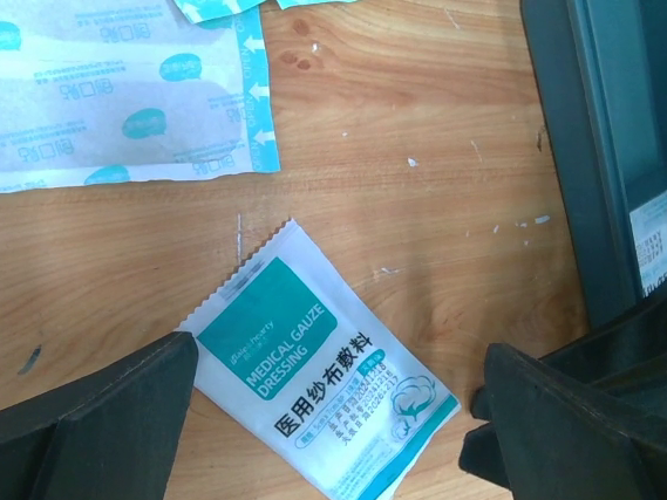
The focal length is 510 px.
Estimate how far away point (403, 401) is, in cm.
18.9
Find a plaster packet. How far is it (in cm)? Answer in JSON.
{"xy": [80, 93], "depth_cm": 13.2}
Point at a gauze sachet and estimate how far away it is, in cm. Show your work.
Position in the image: (307, 371)
Edge pixels: (259, 438), (381, 322)
Size in pixels = sqrt((381 - 259)**2 + (438 - 322)**2) = 168 px
True size ~ 5.8 cm
Depth = focal length * true size / size in pixels = 510 * 5.8 / 168 = 17.6 cm
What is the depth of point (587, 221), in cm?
20.8
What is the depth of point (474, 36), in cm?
19.0
